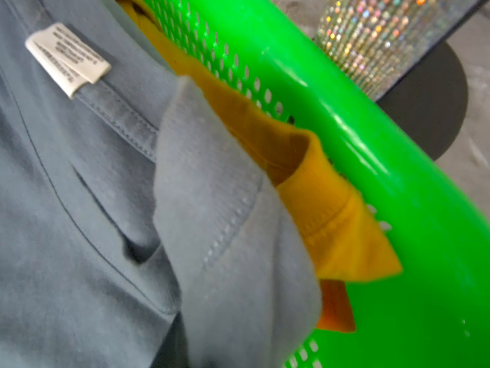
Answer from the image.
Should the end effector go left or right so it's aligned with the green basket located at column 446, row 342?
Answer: right
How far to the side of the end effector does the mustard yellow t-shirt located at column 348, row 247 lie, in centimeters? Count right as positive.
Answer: +4.4
